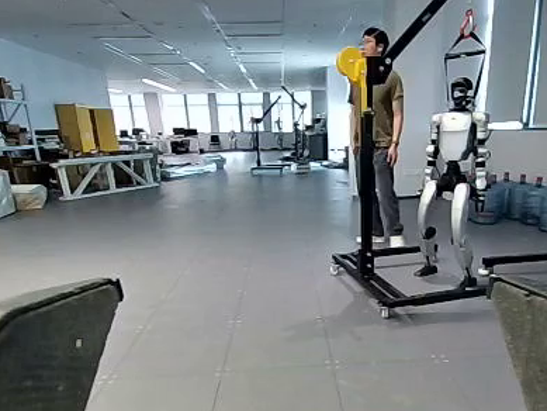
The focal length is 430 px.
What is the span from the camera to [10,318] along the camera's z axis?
6.5 centimetres

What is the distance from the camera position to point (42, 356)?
0.230ft

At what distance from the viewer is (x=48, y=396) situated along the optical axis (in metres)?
0.071

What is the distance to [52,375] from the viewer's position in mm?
72

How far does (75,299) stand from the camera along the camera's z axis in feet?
0.266

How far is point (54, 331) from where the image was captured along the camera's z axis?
2.91 inches

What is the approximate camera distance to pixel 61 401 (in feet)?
0.241
